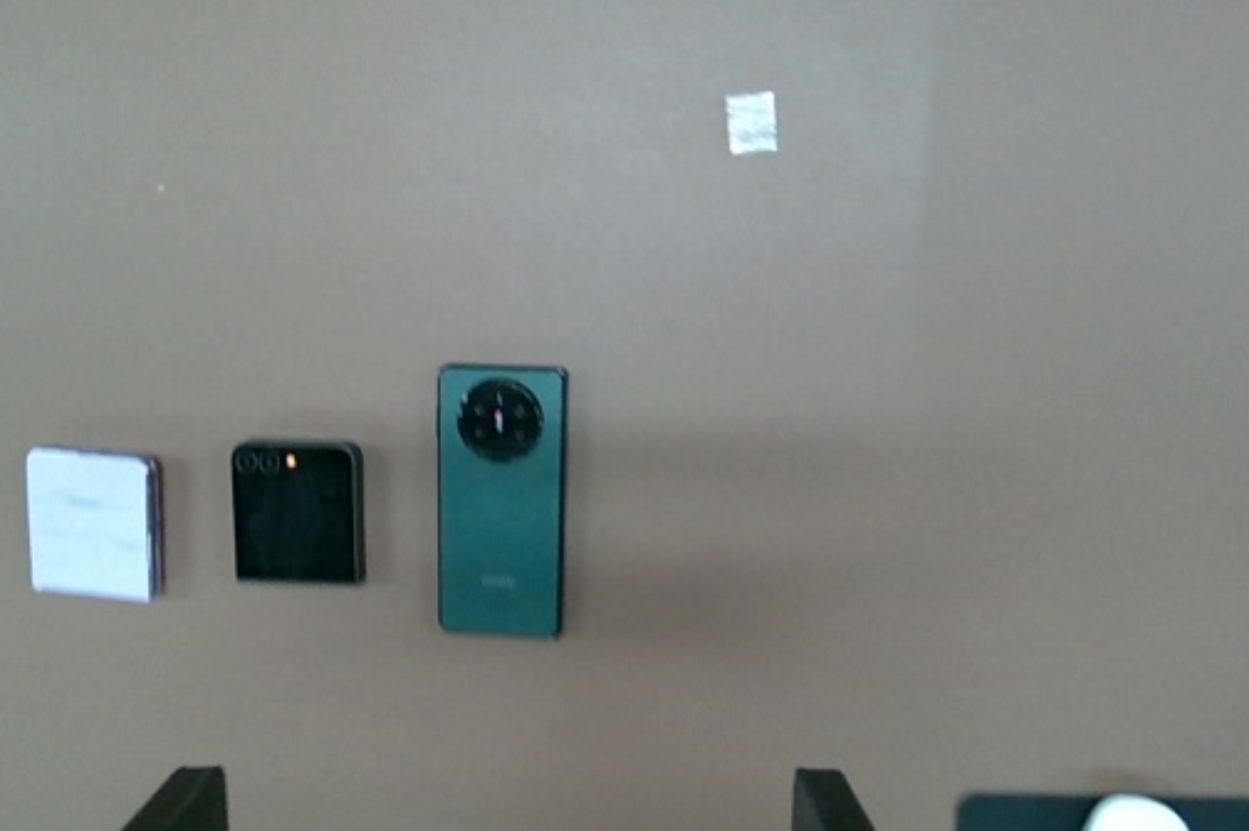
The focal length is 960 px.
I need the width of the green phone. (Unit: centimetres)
7.0 cm
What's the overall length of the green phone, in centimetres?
15.5 cm
